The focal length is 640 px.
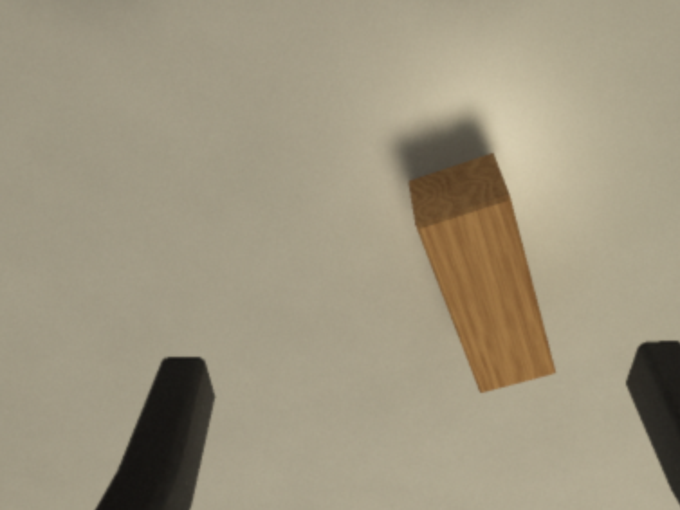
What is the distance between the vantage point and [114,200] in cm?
23.6

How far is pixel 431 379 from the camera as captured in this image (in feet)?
0.96

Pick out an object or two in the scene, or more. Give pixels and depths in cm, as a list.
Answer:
- block [482,271]: 21.7 cm

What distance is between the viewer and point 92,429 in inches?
12.28

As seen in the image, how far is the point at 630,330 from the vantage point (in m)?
0.27

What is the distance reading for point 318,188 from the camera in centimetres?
23.3

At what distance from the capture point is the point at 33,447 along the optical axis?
32.0 cm

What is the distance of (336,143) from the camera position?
22.2 centimetres

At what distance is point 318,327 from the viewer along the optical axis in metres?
0.27
